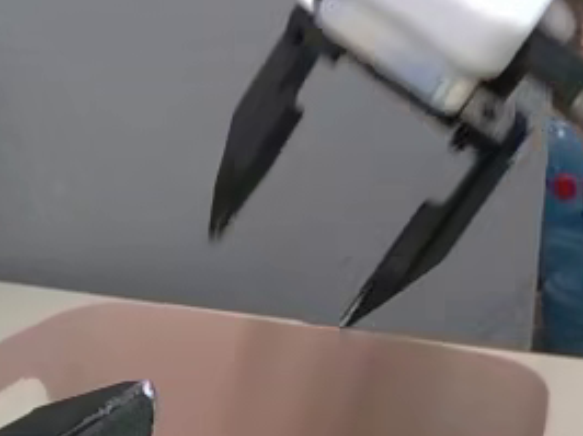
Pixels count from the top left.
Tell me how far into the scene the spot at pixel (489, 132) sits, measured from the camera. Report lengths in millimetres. That's 244 mm.
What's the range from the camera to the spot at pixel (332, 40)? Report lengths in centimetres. Approximately 23.7 cm.
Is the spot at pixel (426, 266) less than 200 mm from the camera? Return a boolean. false
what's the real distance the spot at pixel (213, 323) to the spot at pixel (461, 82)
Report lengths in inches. Estimated: 8.8 in.
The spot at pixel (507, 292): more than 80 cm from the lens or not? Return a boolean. false
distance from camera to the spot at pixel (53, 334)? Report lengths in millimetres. Looks like 414 mm.
